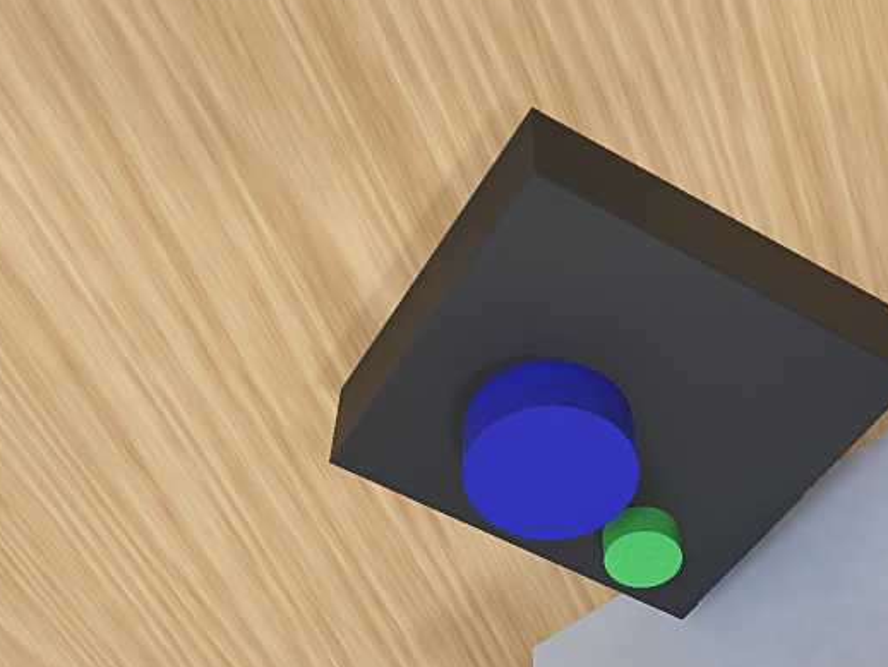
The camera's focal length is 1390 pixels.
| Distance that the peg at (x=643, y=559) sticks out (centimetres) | 0.7 |
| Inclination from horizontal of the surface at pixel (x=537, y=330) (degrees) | 0 |
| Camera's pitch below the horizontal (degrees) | 55 |
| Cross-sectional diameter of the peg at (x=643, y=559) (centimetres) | 1.5 |
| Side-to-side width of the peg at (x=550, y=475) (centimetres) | 3.2 |
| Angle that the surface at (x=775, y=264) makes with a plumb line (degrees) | 0 |
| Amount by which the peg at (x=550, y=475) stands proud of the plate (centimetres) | 1.4 |
